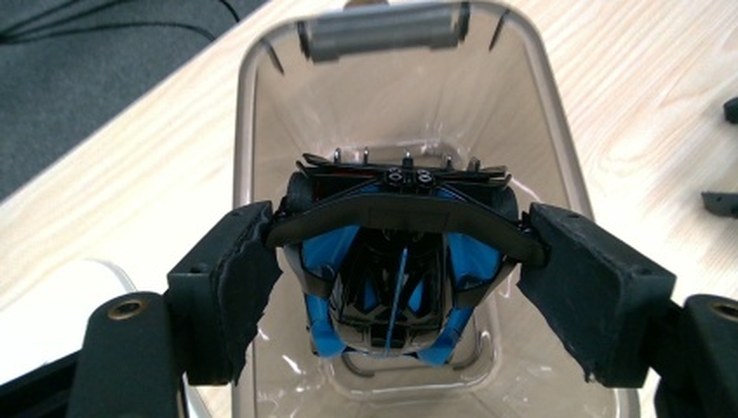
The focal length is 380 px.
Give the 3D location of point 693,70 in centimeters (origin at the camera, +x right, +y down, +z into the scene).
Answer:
(28.9, -12.3, 33.3)

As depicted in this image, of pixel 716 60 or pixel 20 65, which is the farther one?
pixel 20 65

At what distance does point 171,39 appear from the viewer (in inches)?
46.36

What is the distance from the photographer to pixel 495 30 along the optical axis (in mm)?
214

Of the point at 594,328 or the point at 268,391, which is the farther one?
the point at 268,391

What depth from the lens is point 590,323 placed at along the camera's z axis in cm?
7.3

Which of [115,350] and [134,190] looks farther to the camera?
[134,190]

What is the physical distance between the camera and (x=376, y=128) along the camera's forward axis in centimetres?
32.2

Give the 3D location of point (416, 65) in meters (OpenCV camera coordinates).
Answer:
(0.032, -0.095, 0.250)

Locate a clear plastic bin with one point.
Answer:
[261,131]

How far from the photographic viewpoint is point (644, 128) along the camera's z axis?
320 millimetres

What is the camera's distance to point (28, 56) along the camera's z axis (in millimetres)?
1192

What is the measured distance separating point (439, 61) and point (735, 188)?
0.266m

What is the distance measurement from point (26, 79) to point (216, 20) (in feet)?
2.013

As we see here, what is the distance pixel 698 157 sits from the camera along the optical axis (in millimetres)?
310

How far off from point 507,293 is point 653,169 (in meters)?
0.163

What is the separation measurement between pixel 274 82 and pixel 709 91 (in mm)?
368

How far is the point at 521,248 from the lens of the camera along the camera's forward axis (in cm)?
8.4
